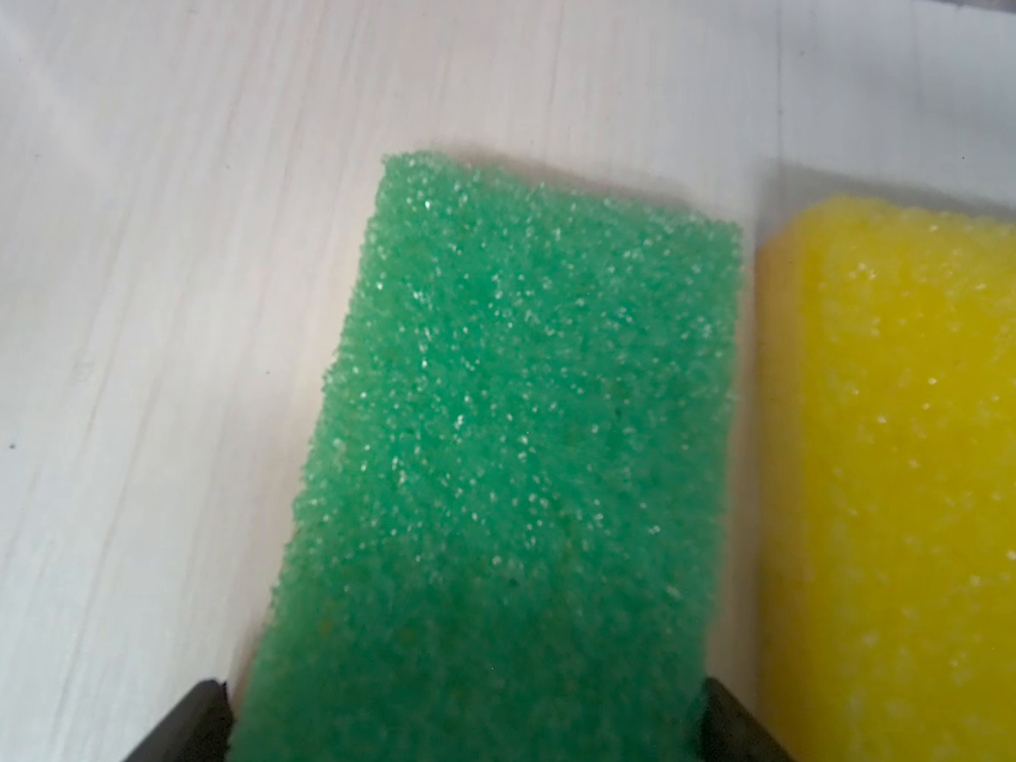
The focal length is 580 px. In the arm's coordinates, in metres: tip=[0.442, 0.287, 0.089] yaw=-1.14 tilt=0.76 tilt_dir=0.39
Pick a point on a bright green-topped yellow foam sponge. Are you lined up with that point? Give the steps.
Bright green-topped yellow foam sponge: pixel (509, 505)
Where the gripper would land if lowered straight down: (459, 710)
Gap right in the image ≈ 0.007 m
Gap up in the image ≈ 0.030 m
Image right, in the arm's axes = (cos(yaw), sin(yaw)) = (cos(-1.14), sin(-1.14)) = (0.418, -0.909)
Image up, in the arm's axes = (-sin(yaw), cos(yaw)) = (0.909, 0.418)
Move = gap right · image right + gap up · image up = 0.007 · (0.418, -0.909) + 0.030 · (0.909, 0.418) = (0.030, 0.006) m
New position = tip + move = (0.442, 0.287) + (0.030, 0.006) = (0.472, 0.293) m
Length of the move = √(0.030² + 0.006²) = 0.031 m
Lined up (within 0.02 m)? 0.031 ≥ 0.02, so no
